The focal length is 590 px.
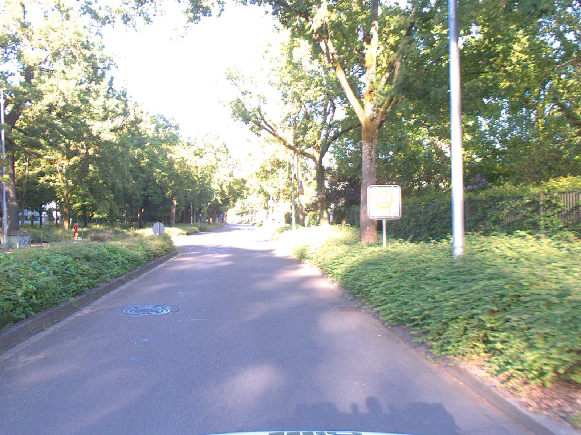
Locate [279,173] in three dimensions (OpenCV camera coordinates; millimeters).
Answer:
(-1066, -4121, 57951)

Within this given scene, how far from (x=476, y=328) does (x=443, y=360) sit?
1.96 ft

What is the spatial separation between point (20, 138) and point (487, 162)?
98.9 feet

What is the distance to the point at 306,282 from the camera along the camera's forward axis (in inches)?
571

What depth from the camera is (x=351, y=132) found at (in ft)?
87.8

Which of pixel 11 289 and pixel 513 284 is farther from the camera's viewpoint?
pixel 11 289

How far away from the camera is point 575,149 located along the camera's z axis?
20080 mm

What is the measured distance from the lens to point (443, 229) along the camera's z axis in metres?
22.6

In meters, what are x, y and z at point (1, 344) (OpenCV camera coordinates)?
(-3.27, 1.38, 6.62)

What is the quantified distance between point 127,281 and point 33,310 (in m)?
5.77

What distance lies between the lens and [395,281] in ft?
28.9

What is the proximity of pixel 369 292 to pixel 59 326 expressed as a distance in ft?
16.2

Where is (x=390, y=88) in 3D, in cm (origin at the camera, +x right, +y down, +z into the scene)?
(268, -331, 1575)

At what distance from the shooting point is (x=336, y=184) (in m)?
47.3

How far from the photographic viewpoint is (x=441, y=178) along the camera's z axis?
31.5 m

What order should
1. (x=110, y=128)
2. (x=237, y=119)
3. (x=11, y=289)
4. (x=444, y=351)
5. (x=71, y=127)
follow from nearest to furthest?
(x=444, y=351) → (x=11, y=289) → (x=237, y=119) → (x=110, y=128) → (x=71, y=127)

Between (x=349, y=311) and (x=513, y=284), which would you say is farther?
(x=349, y=311)

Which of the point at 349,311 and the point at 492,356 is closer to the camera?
the point at 492,356

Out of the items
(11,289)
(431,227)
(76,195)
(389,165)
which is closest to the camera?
(11,289)

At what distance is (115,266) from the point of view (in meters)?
13.9

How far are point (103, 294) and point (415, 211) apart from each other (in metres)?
17.5

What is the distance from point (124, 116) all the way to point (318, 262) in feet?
92.1

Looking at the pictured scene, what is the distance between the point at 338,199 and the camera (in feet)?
156
